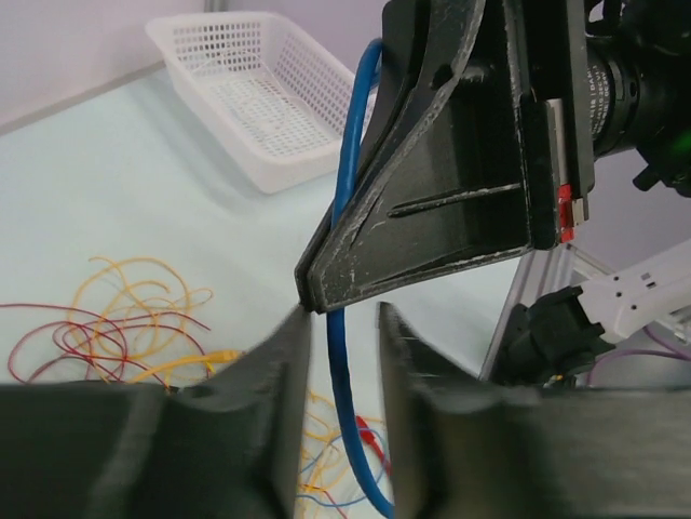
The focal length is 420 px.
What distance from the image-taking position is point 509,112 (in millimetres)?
141

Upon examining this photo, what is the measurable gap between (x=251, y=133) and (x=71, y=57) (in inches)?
10.73

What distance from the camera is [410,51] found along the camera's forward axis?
0.150 m

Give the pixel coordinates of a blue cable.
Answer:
[346,433]

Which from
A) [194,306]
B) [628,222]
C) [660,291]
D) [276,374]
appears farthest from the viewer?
[628,222]

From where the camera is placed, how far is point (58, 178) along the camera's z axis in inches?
21.19

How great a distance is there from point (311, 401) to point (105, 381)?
20.9 centimetres

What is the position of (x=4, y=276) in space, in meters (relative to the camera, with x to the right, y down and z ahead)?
(-0.368, 0.014, 0.447)

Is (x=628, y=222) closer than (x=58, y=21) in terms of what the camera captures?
No

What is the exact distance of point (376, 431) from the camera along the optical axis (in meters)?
0.463

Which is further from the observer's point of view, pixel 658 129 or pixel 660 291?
pixel 660 291

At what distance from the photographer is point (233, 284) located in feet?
1.709

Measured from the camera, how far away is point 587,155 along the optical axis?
0.145m

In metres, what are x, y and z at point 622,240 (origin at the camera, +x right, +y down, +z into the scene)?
(0.469, -0.038, 0.718)

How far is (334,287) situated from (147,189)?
0.528 meters

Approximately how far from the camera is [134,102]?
0.662m

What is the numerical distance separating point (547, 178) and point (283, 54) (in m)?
0.747

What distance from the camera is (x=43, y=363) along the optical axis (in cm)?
40.7
